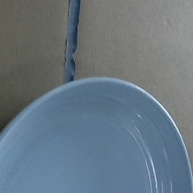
how far apart the spot at pixel 158,123 and the plate at pixel 83,189
I need it in millimetres.
Answer:
76 millimeters
how far away is the spot at pixel 168,18 from the spot at pixel 62,59
I need it in millimetres.
Answer:
117 millimeters
How far off is the plate at pixel 83,189 from whoever took this picture? I need it in millimetres.
Answer:
293 millimeters
Tell me which of the spot at pixel 140,11 and the spot at pixel 30,85 sits nearer to the lens.
Answer:
The spot at pixel 30,85
How far from the camera would you say the spot at pixel 62,59 is? I need it in millimetres.
Answer:
280 millimeters
Give me the direct distance from the spot at pixel 30,85 to the spot at pixel 99,42. I need it in millimetres.
Answer:
68 millimeters
